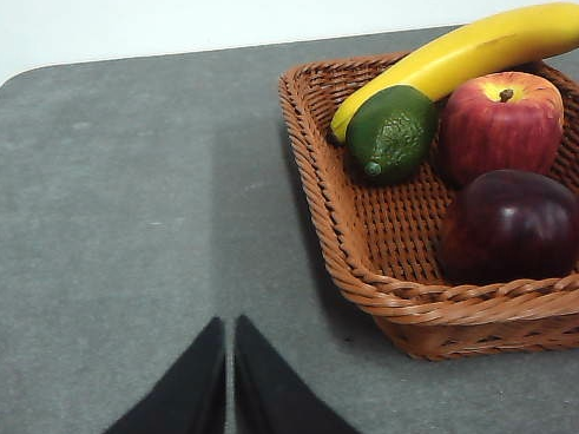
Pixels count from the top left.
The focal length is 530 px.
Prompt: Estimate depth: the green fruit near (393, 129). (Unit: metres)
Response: 0.340m

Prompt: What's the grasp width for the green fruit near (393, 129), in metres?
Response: 0.053m

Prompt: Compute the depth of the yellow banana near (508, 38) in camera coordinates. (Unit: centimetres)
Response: 37.6cm

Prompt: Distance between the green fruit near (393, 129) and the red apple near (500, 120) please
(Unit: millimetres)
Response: 60mm

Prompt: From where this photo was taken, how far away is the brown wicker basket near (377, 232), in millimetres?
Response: 327mm

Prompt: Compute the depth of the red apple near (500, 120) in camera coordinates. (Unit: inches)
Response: 12.1in

